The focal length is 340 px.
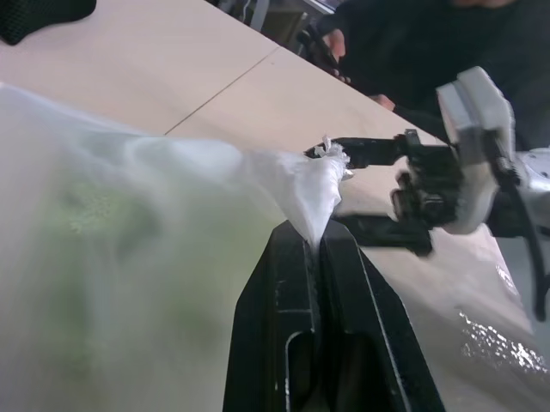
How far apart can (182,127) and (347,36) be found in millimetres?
701

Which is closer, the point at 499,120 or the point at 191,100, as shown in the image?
the point at 499,120

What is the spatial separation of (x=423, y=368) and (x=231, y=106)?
0.350 m

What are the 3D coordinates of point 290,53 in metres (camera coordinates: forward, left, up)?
(0.631, -0.025, 0.284)

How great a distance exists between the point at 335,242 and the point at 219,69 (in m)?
0.398

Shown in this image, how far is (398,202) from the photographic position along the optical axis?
0.711 feet

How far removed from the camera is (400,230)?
0.204 m

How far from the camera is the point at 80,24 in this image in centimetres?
34.8

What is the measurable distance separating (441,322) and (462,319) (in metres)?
0.028

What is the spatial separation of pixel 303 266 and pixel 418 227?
6.22 inches

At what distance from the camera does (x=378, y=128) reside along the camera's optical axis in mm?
518

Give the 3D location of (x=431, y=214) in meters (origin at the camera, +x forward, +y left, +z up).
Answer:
(0.199, -0.091, -0.005)

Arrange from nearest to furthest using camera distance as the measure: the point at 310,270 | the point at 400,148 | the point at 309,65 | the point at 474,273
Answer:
1. the point at 310,270
2. the point at 400,148
3. the point at 474,273
4. the point at 309,65

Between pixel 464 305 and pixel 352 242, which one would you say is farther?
pixel 464 305

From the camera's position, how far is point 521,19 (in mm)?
827

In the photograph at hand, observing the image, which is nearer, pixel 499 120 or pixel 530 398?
pixel 499 120

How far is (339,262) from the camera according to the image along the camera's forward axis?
68 millimetres

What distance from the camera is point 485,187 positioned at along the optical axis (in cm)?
17.8

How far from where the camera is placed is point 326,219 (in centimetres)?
7.9

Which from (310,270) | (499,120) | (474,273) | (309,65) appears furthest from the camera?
(309,65)

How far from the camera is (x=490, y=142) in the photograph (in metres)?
0.160

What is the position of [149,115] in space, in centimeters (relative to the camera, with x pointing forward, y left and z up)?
(29.4, 11.1, 7.9)
